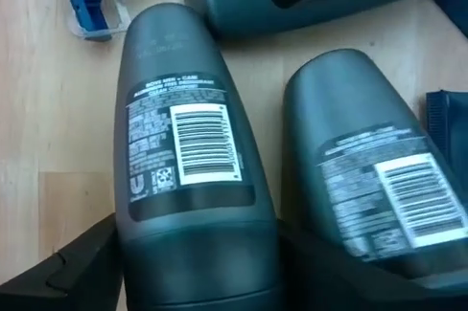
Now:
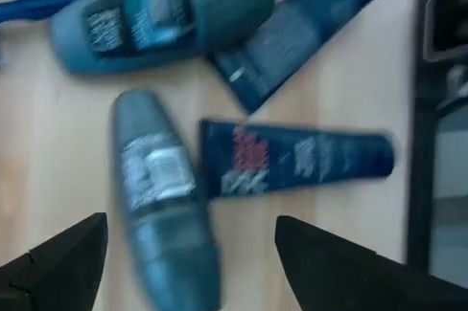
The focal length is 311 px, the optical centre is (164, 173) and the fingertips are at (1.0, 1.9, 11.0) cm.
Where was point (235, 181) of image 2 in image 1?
out of view
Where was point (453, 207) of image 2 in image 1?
out of view
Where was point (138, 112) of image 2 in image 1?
[342, 89]
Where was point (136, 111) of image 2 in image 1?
[338, 88]
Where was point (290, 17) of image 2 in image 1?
out of view
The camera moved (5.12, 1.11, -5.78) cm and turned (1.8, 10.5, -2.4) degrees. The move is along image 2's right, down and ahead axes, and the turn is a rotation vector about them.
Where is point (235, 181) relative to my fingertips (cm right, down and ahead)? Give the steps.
Same point in image 1: out of view, so can't triangulate
Depth ≈ 16.9 cm
Right of the camera = (x − centre x) × depth ÷ focal length = (235 − 164) × 16.9 ÷ 311 = 3.9 cm
Down from the camera = (y − centre y) × depth ÷ focal length = (181 − 173) × 16.9 ÷ 311 = 0.4 cm
From the fingertips = (right, down, depth) − fingertips = (3.9, 0.4, 16.9) − (1.0, 1.9, 11.0) = (2.9, -1.5, 5.9) cm
Would closing now pinch that exact spot? no
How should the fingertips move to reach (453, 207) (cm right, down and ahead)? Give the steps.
Same point in image 1: out of view, so can't triangulate
Depth ≈ 20.2 cm
Right of the camera ≈ 19.0 cm
Down from the camera ≈ 2.2 cm
From the fingertips = (right, down, depth) − fingertips = (19.0, 2.2, 20.2) − (1.0, 1.9, 11.0) = (18.0, 0.3, 9.2) cm
Would closing now pinch that exact spot? no
